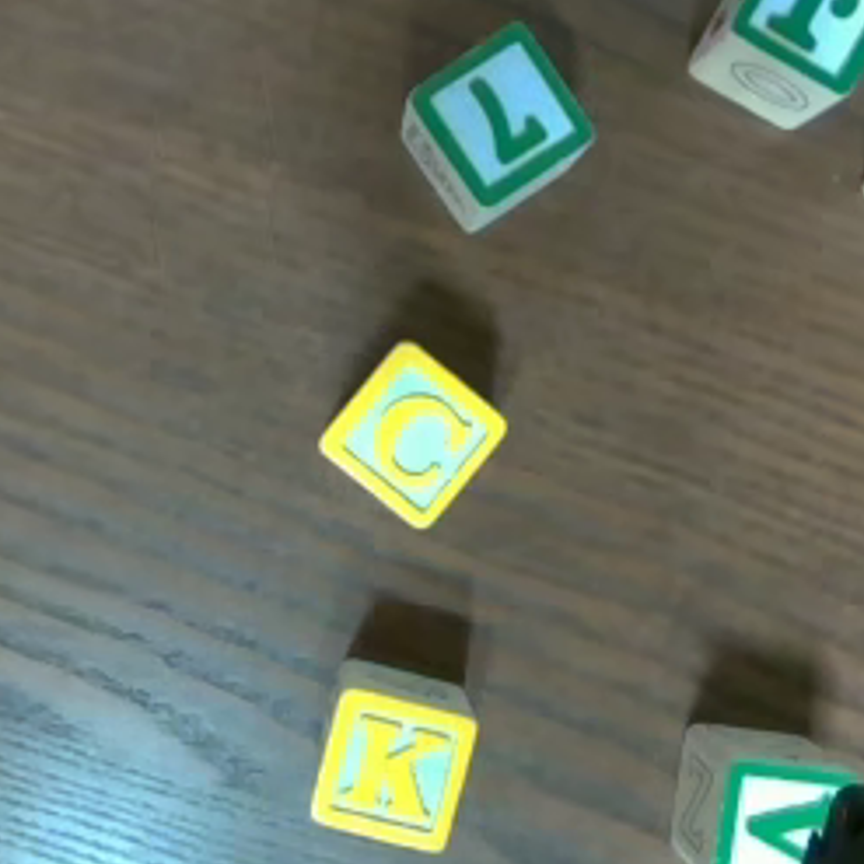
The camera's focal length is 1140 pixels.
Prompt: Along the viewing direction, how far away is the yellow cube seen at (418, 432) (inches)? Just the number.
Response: 10

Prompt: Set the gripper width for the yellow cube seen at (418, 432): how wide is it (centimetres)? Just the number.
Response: 3

